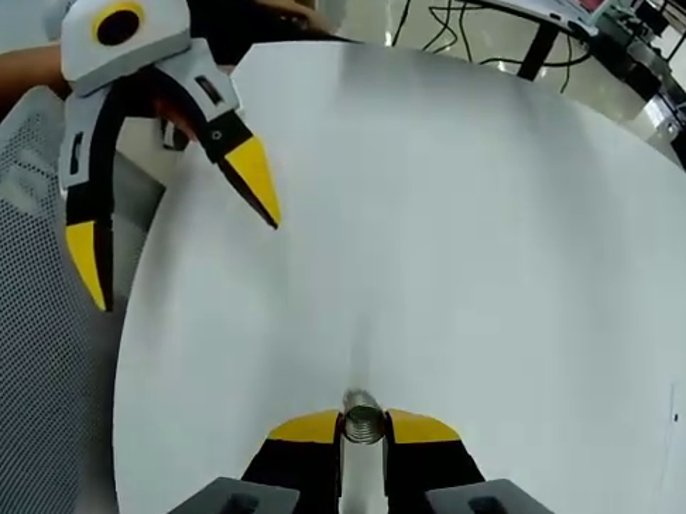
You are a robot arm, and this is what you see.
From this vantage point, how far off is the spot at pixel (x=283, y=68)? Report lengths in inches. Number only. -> 12.4
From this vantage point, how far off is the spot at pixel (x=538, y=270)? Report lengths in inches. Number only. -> 8.1
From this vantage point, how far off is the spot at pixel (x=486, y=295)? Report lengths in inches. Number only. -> 7.8
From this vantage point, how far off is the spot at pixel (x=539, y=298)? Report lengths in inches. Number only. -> 7.7
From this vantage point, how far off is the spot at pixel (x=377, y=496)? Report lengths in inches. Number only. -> 5.6
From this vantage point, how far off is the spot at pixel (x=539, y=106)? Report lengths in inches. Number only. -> 12.1
